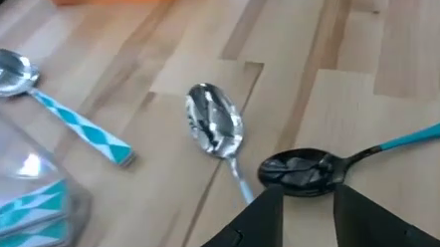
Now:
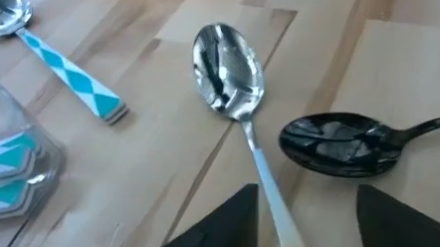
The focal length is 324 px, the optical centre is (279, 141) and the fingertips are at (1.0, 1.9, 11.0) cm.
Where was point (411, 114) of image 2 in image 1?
[352, 144]
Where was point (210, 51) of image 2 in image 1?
[201, 110]
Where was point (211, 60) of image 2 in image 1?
[203, 116]
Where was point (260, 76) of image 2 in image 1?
[240, 126]
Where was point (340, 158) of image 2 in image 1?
[299, 184]
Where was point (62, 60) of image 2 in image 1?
[76, 116]
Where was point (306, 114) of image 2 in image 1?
[276, 152]
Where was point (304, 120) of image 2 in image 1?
[274, 158]
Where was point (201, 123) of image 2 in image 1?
[196, 162]
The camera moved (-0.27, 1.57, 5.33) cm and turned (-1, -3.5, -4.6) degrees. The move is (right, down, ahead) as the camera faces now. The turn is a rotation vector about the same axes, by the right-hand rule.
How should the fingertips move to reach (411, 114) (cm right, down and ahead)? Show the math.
In image 1: (352, 144)
Lens distortion: small
Without the rotation = (352, 144) rotated by (1, 3.5, 4.6) degrees = (373, 145)
Parallax in x = 373 - 411 = -38 px
Pixels from centre = 373 - 279 = 94 px
Depth = (focal length · move right - pixels from centre · move ahead) / parallax = (324 · (-0.27) - 94 · 5.33) / (-38) = (-87.48 - 501.02) / (-38) = -588.5 / (-38) = 15.5 cm
Right of the camera = (x - centre x) · depth / focal length = (411 - 279) · 15.5 / 324 = 6.3 cm
Down from the camera = (y - centre y) · depth / focal length = (114 - 141) · 15.5 / 324 = -1.3 cm
Offset = (right, down, depth) - fingertips = (6.3, -1.3, 15.5) - (1.0, 1.9, 11.0) = (5.3, -3.2, 4.5) cm
Is that point where the fingertips would close? no
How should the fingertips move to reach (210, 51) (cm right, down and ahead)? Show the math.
In image 1: (201, 110)
Lens distortion: small
Without the rotation = (201, 110) rotated by (1, 3.5, 4.6) degrees = (224, 99)
Parallax in y = 99 - 51 = 48 px
Pixels from centre = 99 - 141 = -42 px
Depth = (focal length · move down - pixels from centre · move ahead) / parallax = (324 · 1.57 - (-42) · 5.33) / 48 = (508.68 - (-223.86)) / 48 = 732.54 / 48 = 15.3 cm
Right of the camera = (x - centre x) · depth / focal length = (210 - 279) · 15.3 / 324 = -3.3 cm
Down from the camera = (y - centre y) · depth / focal length = (51 - 141) · 15.3 / 324 = -4.2 cm
Offset = (right, down, depth) - fingertips = (-3.3, -4.2, 15.3) - (1.0, 1.9, 11.0) = (-4.3, -6.1, 4.3) cm
Is that point where the fingertips would close? no
